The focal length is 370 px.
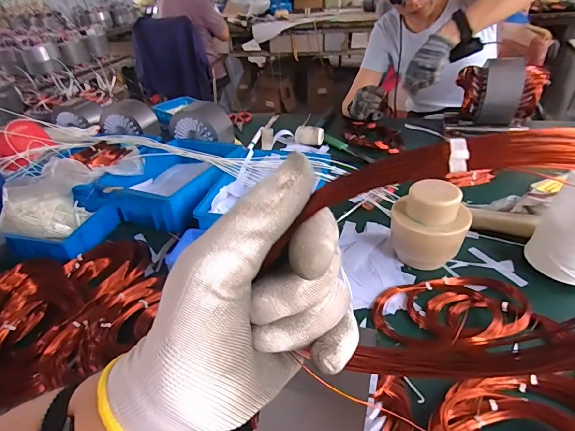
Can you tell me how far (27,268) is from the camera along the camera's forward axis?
0.577m

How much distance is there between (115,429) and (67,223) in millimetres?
616

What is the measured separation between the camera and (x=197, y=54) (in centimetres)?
260.0

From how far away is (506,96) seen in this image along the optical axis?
3.052ft

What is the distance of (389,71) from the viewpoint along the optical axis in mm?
1305

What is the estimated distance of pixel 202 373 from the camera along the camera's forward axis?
0.456 ft

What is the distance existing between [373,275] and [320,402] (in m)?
0.375

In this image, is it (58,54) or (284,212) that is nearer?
(284,212)

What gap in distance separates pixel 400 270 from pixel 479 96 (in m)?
0.558

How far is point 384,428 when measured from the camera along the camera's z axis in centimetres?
34.0

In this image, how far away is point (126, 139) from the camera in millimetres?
914

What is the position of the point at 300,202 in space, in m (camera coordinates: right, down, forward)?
(0.004, -0.005, 0.141)

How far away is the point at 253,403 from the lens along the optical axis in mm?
158

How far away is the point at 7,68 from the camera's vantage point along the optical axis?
169.3 centimetres

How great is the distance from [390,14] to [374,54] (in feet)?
0.412

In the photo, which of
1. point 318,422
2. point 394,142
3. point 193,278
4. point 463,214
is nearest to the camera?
point 193,278

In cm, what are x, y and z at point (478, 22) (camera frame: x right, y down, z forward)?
(41.3, -41.8, 87.4)

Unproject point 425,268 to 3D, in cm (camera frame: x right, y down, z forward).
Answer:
(22.6, 8.9, 62.4)

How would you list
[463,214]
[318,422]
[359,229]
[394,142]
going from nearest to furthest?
1. [318,422]
2. [463,214]
3. [359,229]
4. [394,142]

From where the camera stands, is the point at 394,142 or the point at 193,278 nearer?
the point at 193,278

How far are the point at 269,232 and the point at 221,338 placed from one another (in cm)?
4.4

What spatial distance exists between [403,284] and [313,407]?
37.9 cm
